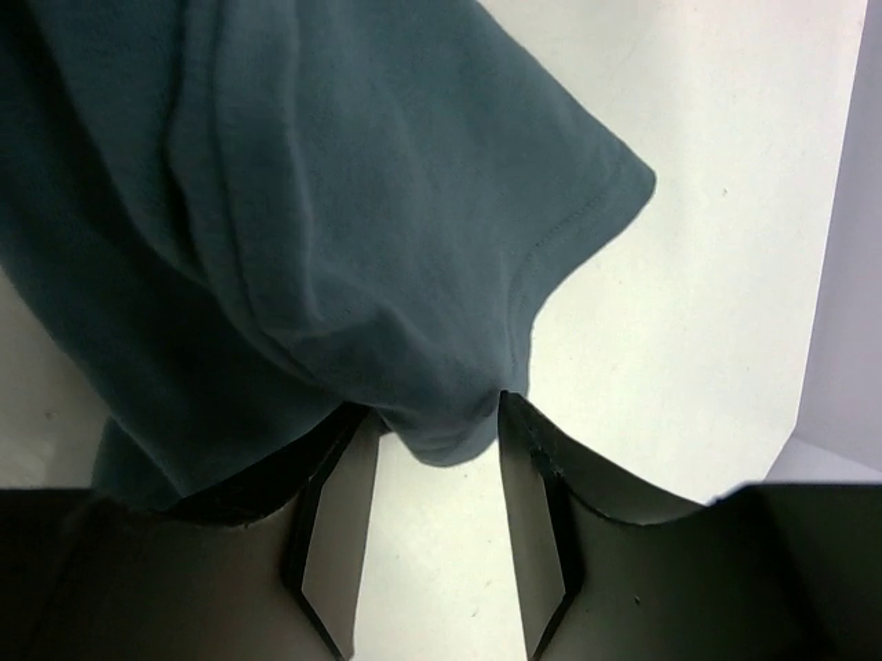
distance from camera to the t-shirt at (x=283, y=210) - 10.2 cm
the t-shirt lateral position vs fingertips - 2.9 cm left
